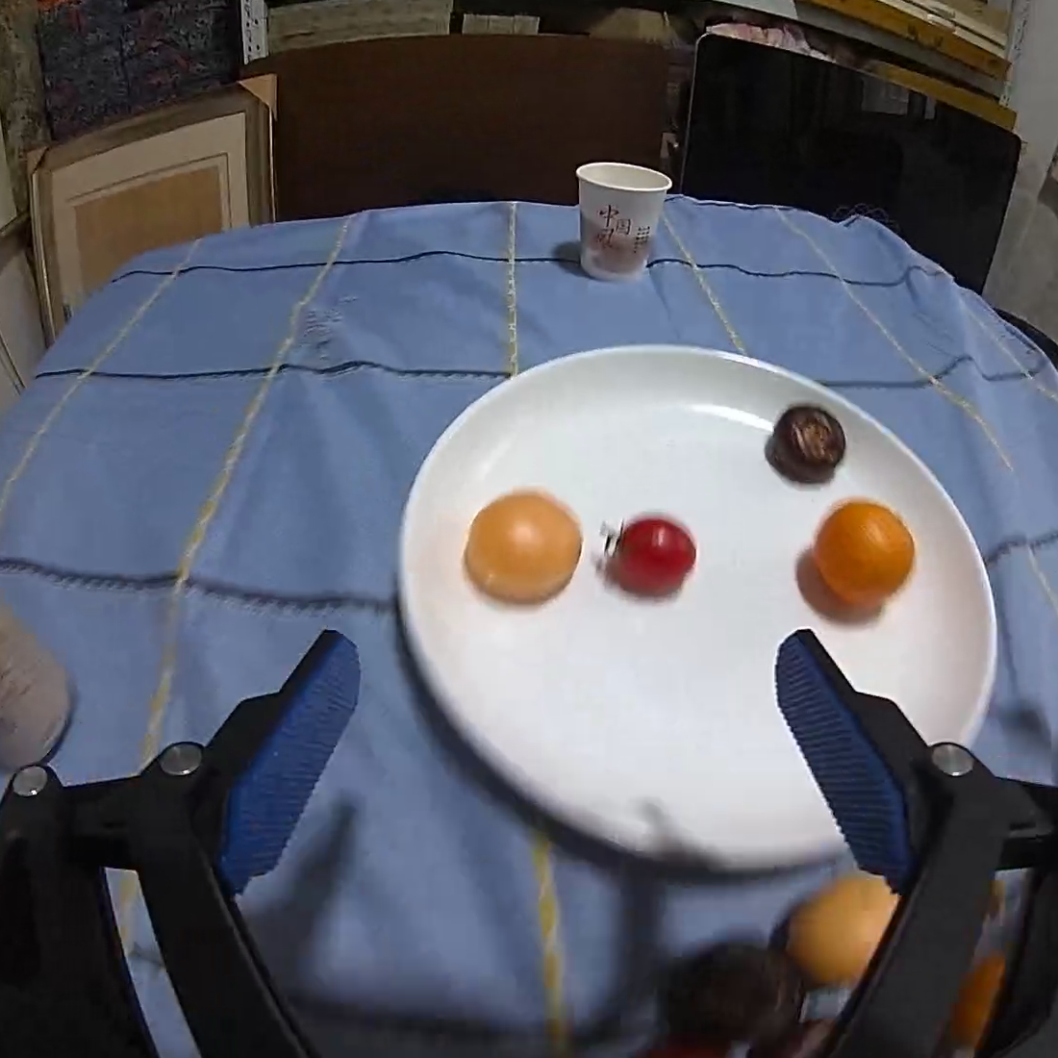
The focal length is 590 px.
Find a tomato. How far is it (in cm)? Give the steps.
Location: (651, 554)
Opposite edges: (607, 553), (696, 558)
Size in the image = sqrt((696 - 607)**2 + (558 - 553)**2) = 89 px
True size ~ 3.5 cm
Depth = focal length * true size / size in the image = 590 * 3.5 / 89 = 23.2 cm
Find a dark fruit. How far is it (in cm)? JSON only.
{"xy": [710, 984], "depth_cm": 12.6}
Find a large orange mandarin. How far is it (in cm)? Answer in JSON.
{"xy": [865, 549], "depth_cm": 21.7}
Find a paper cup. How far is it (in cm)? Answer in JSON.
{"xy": [619, 198], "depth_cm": 39.4}
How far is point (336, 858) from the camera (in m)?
0.160
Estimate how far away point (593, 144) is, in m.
1.114
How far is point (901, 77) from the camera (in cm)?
100.1
